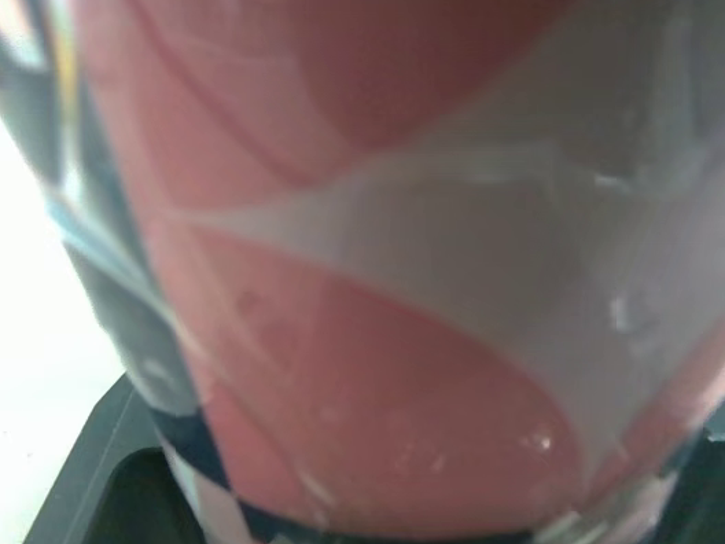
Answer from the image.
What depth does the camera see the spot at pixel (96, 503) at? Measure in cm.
5.7

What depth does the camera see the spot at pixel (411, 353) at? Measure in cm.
5.1

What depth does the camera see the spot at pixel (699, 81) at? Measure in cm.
4.3

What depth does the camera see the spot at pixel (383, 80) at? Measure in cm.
3.9

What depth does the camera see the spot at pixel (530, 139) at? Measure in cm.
4.2

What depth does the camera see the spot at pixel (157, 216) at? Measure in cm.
4.9

